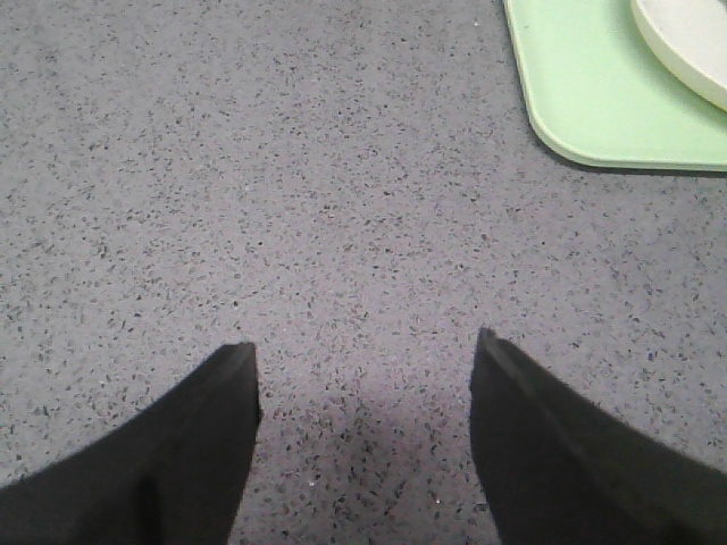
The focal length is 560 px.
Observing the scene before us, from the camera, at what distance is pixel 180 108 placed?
0.980 ft

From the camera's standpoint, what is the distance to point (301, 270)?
0.254m

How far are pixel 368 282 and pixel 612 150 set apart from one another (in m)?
0.158

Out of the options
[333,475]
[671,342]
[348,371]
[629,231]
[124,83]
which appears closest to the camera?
[333,475]

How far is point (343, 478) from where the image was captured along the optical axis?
21.0 cm

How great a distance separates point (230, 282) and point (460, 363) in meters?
0.107

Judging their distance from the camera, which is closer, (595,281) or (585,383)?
(585,383)

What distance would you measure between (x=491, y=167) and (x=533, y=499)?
227 millimetres

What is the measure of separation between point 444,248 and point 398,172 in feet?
0.163

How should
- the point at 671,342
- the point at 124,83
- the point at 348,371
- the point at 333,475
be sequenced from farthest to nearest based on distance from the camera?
the point at 124,83 > the point at 671,342 > the point at 348,371 > the point at 333,475

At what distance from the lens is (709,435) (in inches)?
9.09

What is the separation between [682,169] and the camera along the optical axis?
306 mm

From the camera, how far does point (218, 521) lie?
9.4 cm

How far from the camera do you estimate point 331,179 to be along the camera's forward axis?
282mm

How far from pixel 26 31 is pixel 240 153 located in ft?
0.502

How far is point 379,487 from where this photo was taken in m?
0.210

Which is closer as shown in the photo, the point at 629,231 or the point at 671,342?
the point at 671,342

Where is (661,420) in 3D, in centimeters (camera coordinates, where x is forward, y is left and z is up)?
(23.2, -12.3, -7.2)

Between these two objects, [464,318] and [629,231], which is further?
[629,231]

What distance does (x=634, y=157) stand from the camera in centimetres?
29.0

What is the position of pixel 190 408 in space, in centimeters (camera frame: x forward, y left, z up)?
(8.7, 2.7, -2.5)

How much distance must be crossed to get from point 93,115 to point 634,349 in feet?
0.941

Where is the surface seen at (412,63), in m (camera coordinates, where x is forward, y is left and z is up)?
(0.332, -0.029, 0.110)
